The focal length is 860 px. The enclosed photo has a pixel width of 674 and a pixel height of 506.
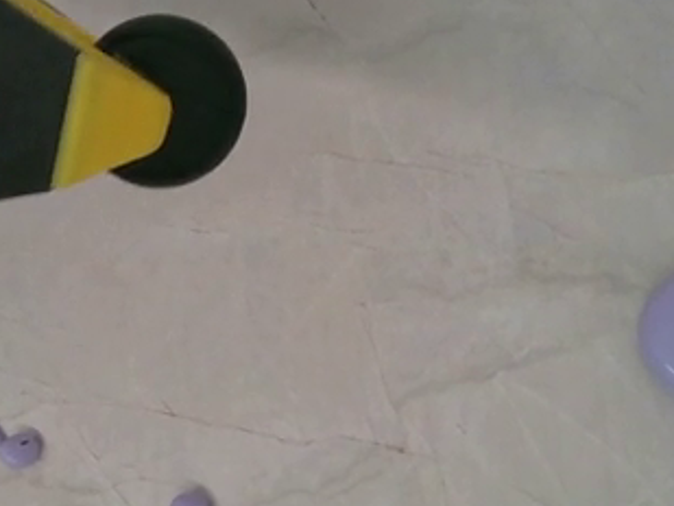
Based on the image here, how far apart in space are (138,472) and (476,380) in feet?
0.47

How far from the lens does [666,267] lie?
0.32 metres

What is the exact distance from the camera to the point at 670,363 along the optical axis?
0.978 feet

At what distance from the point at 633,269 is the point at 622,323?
0.02 meters

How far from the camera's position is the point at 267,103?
0.38 m

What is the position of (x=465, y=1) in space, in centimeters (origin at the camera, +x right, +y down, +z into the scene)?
(5.3, -10.5, 37.3)

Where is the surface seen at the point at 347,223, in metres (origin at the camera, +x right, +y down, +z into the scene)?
(0.004, -0.012, 0.359)

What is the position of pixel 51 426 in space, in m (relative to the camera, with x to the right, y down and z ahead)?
(-0.127, 0.078, 0.367)

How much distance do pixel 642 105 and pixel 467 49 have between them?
0.07 meters

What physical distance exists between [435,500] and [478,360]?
0.176 ft

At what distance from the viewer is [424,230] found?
1.147 ft

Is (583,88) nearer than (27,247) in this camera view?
Yes

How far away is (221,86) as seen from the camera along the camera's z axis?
23.6cm

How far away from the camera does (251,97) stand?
387mm

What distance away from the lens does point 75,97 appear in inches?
7.81

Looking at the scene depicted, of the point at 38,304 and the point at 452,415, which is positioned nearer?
the point at 452,415

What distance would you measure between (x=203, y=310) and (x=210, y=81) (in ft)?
0.49

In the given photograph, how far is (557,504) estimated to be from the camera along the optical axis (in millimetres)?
311

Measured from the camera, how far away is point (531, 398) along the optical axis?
323 mm

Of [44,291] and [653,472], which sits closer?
[653,472]

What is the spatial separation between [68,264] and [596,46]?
0.24 meters

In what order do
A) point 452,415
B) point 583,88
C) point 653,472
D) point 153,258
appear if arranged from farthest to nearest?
1. point 153,258
2. point 583,88
3. point 452,415
4. point 653,472

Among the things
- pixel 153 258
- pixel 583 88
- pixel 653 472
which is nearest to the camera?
pixel 653 472
